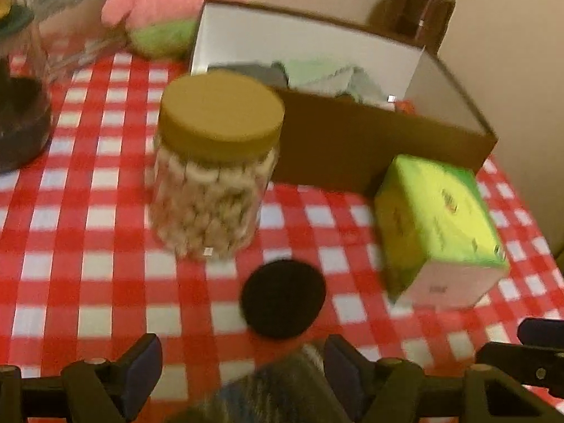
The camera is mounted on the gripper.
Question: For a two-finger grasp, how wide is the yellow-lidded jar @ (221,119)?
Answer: 9 cm

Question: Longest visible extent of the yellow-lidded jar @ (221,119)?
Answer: 16 cm

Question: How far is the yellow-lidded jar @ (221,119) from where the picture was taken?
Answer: 28 cm

